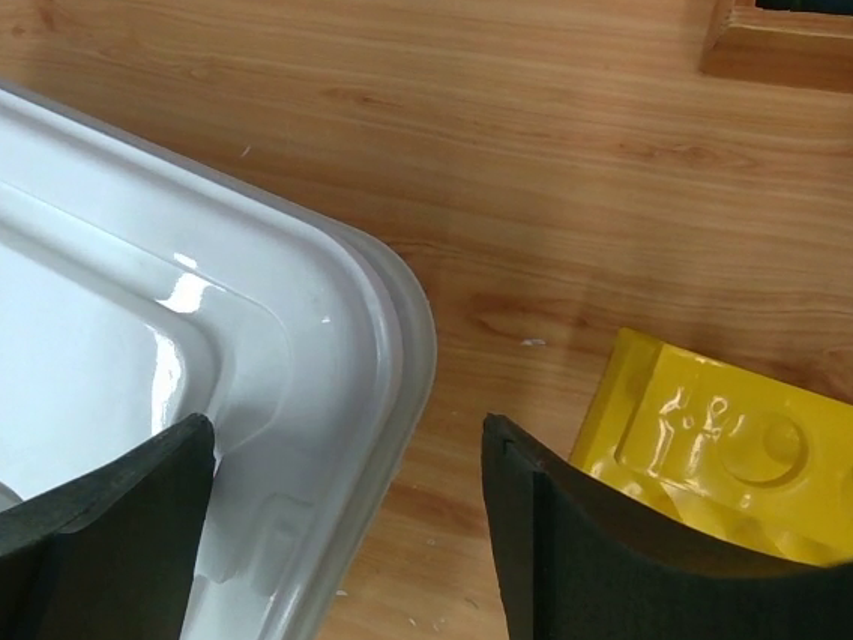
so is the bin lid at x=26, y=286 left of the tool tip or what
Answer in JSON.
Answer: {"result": true}
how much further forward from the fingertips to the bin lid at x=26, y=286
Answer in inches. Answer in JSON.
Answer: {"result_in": 1.2}
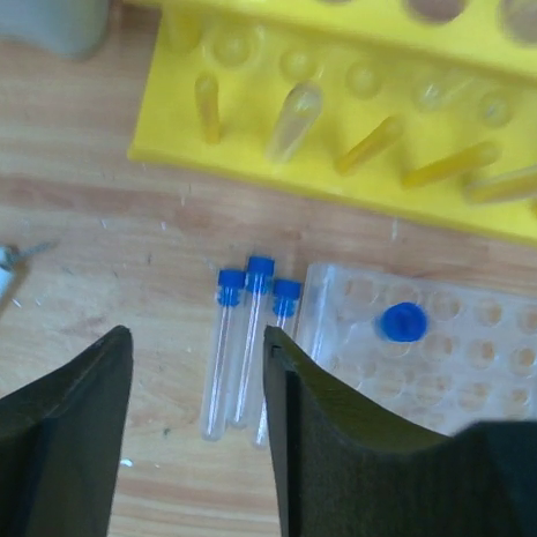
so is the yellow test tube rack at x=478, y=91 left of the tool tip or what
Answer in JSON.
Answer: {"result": false}
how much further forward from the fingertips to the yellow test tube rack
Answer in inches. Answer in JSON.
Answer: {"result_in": 5.3}
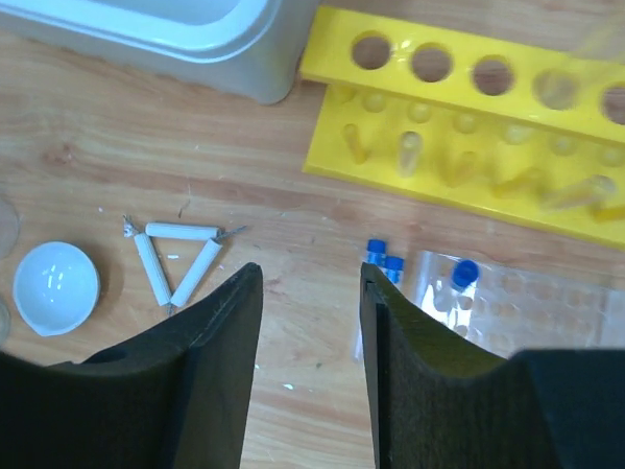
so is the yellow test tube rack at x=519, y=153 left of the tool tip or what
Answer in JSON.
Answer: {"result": false}
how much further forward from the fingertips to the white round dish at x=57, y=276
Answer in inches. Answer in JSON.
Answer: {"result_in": 3.7}
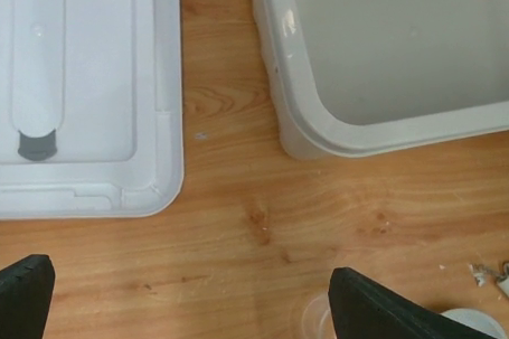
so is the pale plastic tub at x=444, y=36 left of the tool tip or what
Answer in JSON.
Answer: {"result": false}
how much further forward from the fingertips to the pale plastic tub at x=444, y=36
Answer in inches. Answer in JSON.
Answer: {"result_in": 10.4}
